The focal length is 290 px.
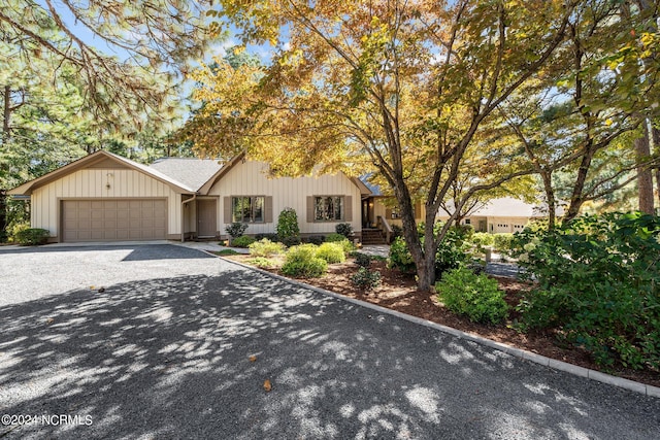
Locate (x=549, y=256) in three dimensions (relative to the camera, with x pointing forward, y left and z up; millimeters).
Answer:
(3438, -2589, -426)

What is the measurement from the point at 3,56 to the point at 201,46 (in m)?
4.44

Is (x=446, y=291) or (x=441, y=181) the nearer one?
(x=446, y=291)

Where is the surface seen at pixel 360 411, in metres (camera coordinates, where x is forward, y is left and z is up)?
(2.35, -0.25, -1.55)

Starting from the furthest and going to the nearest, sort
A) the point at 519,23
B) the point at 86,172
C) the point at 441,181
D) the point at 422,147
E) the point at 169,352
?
1. the point at 86,172
2. the point at 441,181
3. the point at 422,147
4. the point at 519,23
5. the point at 169,352

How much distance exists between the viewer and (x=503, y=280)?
6828 millimetres

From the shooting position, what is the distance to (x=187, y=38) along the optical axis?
6.07 meters

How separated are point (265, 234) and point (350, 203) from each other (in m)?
4.85

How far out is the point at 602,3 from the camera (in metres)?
4.46

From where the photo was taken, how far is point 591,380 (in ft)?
9.33

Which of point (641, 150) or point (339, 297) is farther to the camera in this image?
point (641, 150)

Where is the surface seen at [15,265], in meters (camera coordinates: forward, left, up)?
(8.44, 9.11, -1.32)

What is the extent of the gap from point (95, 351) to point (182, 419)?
1880 millimetres

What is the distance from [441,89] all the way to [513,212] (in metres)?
20.9

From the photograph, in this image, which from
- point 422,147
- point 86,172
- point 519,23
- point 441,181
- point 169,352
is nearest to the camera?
point 169,352

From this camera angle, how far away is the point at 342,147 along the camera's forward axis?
8375mm

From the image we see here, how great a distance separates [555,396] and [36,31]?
10.3 meters

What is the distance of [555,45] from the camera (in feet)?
13.7

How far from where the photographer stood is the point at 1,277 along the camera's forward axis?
693cm

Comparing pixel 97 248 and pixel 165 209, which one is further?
pixel 165 209

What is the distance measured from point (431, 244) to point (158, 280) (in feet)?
20.4

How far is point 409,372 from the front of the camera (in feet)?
9.70

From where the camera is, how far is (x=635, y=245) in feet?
9.50
